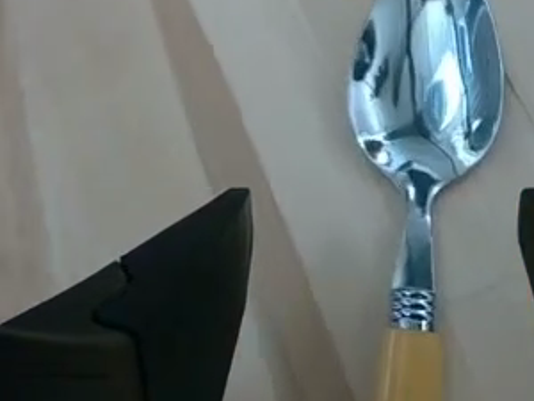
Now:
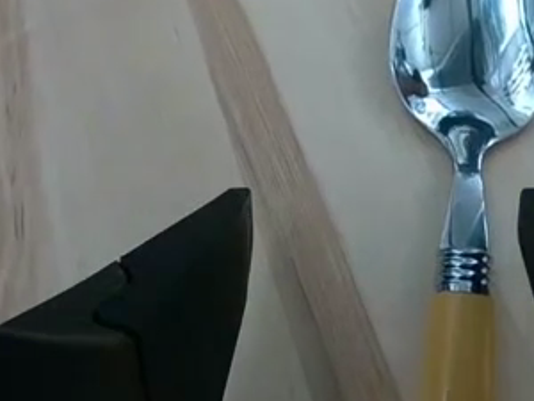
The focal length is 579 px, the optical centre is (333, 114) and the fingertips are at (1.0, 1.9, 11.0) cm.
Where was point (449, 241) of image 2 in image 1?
[401, 281]
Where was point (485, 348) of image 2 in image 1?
[433, 378]
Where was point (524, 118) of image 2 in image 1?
[468, 164]
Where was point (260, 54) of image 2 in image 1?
[233, 103]
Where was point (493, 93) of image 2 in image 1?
[440, 142]
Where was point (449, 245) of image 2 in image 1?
[400, 285]
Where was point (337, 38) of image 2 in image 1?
[303, 86]
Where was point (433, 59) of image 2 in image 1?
[387, 111]
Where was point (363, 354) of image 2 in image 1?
[328, 381]
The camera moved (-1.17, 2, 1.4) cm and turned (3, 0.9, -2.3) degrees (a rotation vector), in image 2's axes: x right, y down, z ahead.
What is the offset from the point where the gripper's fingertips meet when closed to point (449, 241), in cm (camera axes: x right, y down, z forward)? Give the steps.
Same point in image 1: (401, 281)
Lens distortion: small
Corrected for the turn = (401, 281) rotated by (-3, -0.9, 2.3) degrees = (385, 317)
Shift in y = 317 − 241 = 76 px
Pixels from centre = 317 − 114 = 203 px
Depth = (focal length × move down − pixels from centre × move ahead) / shift = (579 × 2 − 203 × 1.4) / 76 = (1158 − 284.2) / 76 = 873.8 / 76 = 11.5 cm
Right of the camera = (x − centre x) × depth / focal length = (449 − 333) × 11.5 / 579 = 2.3 cm
Down from the camera = (y − centre y) × depth / focal length = (241 − 114) × 11.5 / 579 = 2.5 cm
From the fingertips = (right, down, depth) − fingertips = (2.3, 2.5, 11.5) − (1.0, 1.9, 11.0) = (1.3, 0.6, 0.5) cm
Would the fingertips close on that exact spot? yes
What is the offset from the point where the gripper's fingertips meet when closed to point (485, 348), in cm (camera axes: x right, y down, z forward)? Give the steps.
Same point in image 1: (433, 378)
Lens distortion: small
Corrected for the turn = (433, 378) rotated by (-3, -0.9, 2.3) degrees = (415, 419)
Shift in y = 419 − 348 = 71 px
Pixels from centre = 419 − 114 = 305 px
Depth = (focal length × move down − pixels from centre × move ahead) / shift = (579 × 2 − 305 × 1.4) / 71 = (1158 − 427) / 71 = 731 / 71 = 10.3 cm
Right of the camera = (x − centre x) × depth / focal length = (485 − 333) × 10.3 / 579 = 2.7 cm
Down from the camera = (y − centre y) × depth / focal length = (348 − 114) × 10.3 / 579 = 4.2 cm
From the fingertips = (right, down, depth) − fingertips = (2.7, 4.2, 10.3) − (1.0, 1.9, 11.0) = (1.7, 2.3, -0.7) cm
Would the fingertips close on that exact spot? no
